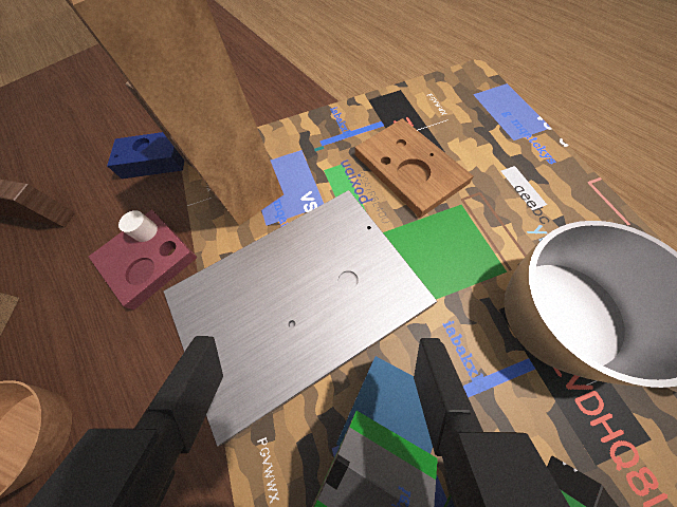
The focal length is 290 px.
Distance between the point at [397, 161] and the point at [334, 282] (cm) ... 15.3
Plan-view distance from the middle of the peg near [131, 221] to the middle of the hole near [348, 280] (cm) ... 21.3
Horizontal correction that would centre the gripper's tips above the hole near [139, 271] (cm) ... 20.6
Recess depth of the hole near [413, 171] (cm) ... 0.8
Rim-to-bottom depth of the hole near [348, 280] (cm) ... 0.3
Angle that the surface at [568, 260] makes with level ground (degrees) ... 76
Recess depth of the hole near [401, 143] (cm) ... 0.5
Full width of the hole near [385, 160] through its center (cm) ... 1.1
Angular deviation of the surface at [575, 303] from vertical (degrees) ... 90
